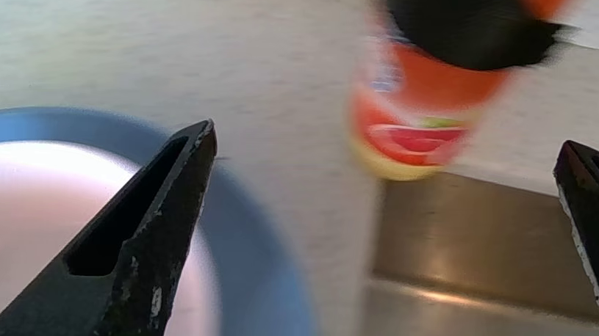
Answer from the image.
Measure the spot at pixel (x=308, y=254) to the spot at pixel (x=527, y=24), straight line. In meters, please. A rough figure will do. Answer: 0.12 m.
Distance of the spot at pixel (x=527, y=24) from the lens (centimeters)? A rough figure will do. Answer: 12 cm.
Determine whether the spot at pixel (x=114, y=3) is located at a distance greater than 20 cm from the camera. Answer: Yes.
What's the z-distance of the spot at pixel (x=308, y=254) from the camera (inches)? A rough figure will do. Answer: 8 in.
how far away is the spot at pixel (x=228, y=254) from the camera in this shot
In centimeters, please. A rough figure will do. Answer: 18 cm.
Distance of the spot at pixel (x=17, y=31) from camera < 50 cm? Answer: Yes.
